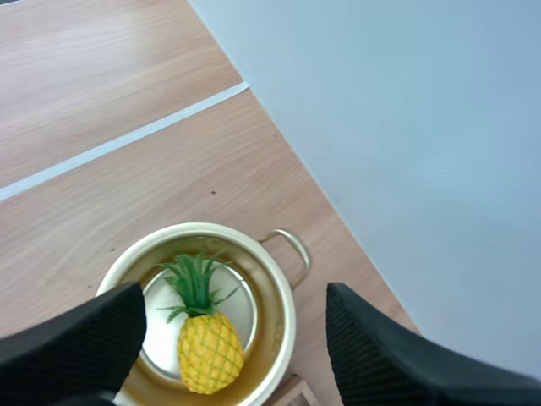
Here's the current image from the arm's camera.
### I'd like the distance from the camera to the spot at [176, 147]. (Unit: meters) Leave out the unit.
0.388

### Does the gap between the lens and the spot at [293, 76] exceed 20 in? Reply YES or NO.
NO

